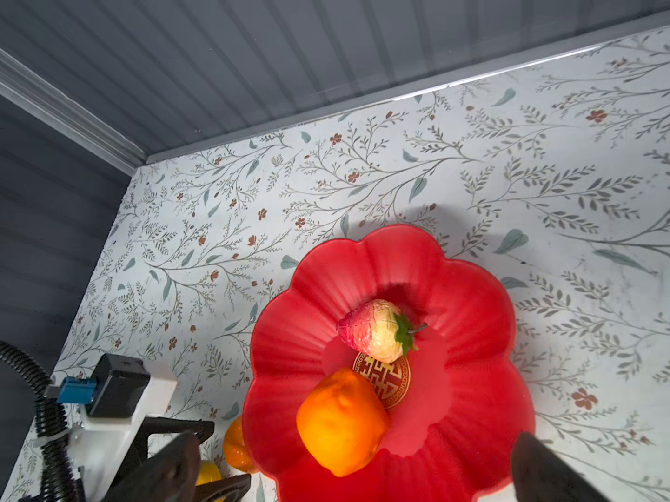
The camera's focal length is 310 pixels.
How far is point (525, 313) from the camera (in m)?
0.27
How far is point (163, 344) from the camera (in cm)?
45.0
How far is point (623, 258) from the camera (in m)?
0.26
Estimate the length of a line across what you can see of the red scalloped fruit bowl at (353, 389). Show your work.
Physical size ≈ 23.9 cm
Opposite edges: (249, 388), (528, 393)
Apparent size = sqrt((528 - 249)^2 + (393 - 388)^2) = 279 px
